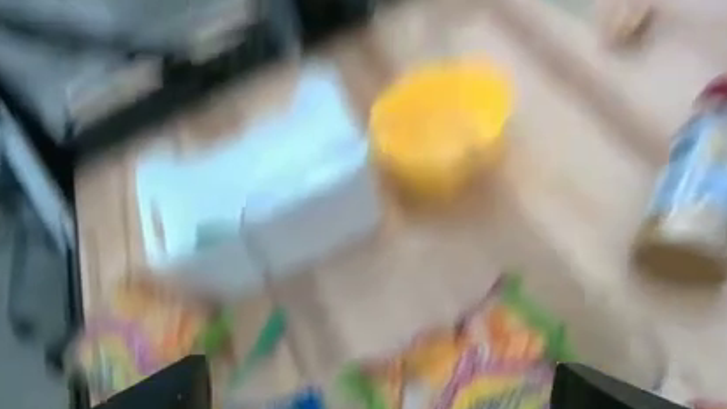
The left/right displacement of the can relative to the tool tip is 22.1 centimetres right.
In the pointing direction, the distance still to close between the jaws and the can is 25.2 centimetres.
